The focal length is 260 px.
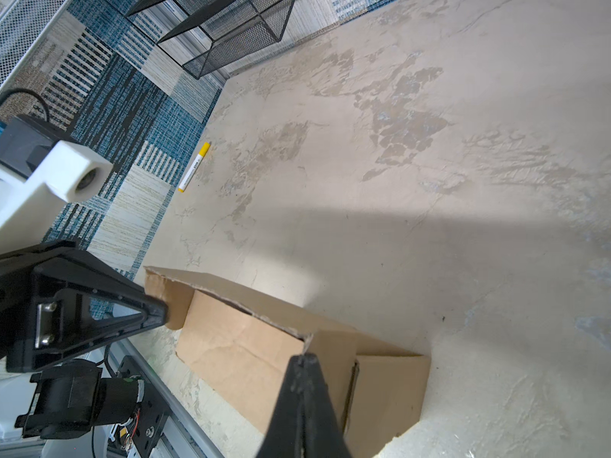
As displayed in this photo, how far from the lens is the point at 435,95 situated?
34.0cm

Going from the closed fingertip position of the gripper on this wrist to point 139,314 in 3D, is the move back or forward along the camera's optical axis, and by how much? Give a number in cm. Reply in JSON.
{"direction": "forward", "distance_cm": 10.1}

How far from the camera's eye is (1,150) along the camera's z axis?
0.507 feet

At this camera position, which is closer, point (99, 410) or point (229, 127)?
point (99, 410)

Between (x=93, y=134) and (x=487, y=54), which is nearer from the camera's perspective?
(x=487, y=54)

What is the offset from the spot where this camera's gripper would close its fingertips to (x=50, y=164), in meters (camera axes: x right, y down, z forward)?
(-0.159, -0.088, 0.063)

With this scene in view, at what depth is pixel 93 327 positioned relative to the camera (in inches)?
7.47

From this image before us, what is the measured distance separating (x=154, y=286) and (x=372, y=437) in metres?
0.18

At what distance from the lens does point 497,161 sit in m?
0.27

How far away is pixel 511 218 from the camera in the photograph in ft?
0.80

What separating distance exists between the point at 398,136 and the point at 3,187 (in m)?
0.38

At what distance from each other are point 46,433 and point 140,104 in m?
0.68

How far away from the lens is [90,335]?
0.18 metres

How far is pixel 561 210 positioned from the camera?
0.23 m

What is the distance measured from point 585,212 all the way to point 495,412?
16.9 cm

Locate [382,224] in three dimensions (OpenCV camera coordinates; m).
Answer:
(0.094, -0.005, 0.315)

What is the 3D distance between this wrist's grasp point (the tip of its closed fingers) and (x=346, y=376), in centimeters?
4.2

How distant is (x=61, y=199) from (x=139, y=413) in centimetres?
40.8

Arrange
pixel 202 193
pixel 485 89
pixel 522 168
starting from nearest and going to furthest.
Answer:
1. pixel 522 168
2. pixel 485 89
3. pixel 202 193

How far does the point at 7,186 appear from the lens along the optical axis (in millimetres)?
159

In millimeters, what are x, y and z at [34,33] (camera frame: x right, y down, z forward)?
(-540, -364, 502)

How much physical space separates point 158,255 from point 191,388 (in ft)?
1.10

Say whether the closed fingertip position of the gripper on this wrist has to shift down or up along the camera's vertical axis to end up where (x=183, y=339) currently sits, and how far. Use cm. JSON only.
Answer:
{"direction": "down", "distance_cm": 3.1}

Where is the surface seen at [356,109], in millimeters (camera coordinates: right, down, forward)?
(82, -179, 413)

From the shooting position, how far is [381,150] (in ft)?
1.17

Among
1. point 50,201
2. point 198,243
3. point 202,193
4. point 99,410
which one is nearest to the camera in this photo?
point 50,201

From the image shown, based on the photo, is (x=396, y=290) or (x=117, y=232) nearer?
(x=396, y=290)
